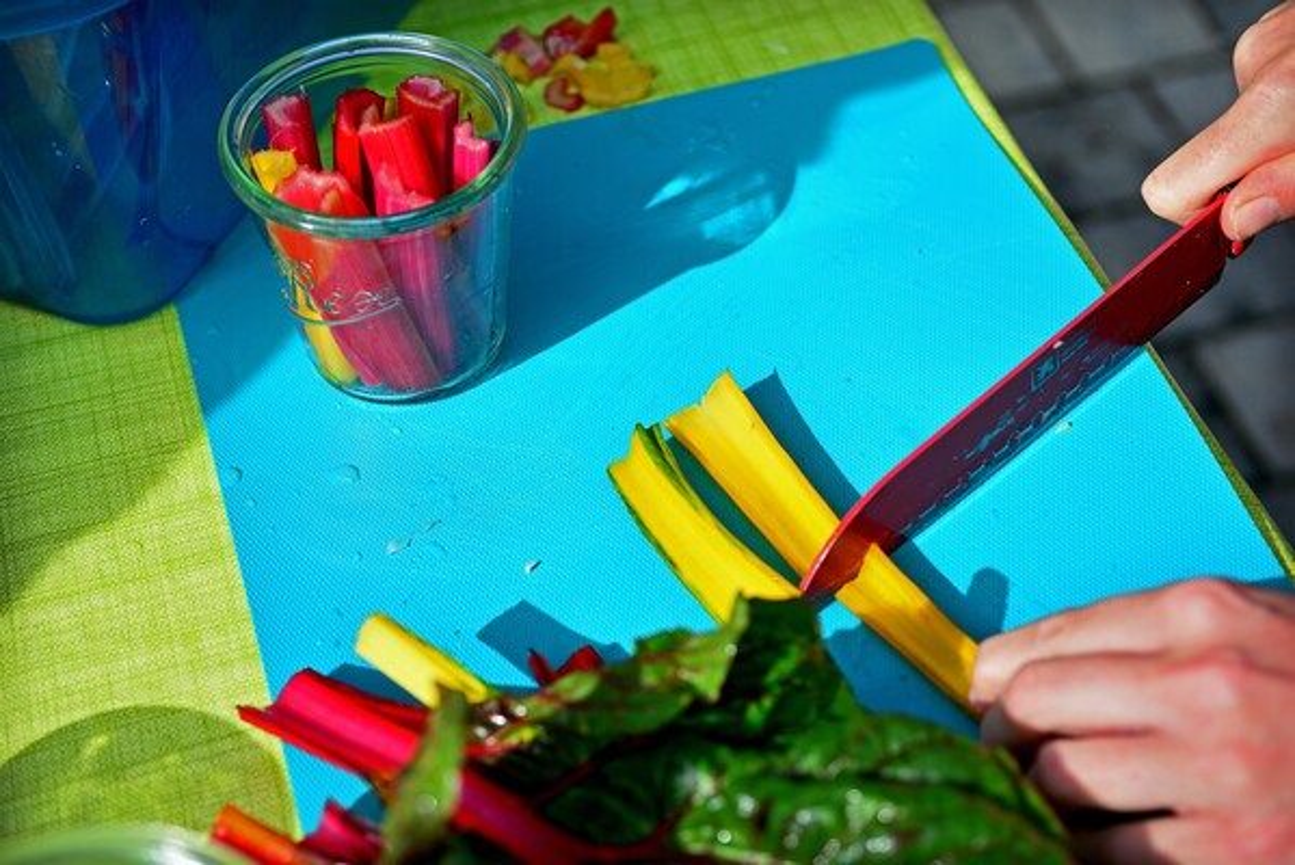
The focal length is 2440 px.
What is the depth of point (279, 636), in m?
0.640
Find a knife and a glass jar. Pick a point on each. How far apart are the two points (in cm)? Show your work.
Knife: at (1030, 401), depth ≈ 65.9 cm
Glass jar: at (388, 262), depth ≈ 64.8 cm
Gap across the image ≈ 17.6 cm
Depth gap = 65.9 - 64.8 = 1.1 cm
Total distance = √(gap across the image² + depth gap²) = √(17.6² + 1.1²) = 17.6 cm
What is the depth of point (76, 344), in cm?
70.3
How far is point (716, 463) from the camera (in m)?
0.664
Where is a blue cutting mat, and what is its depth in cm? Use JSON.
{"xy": [638, 329], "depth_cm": 70.5}
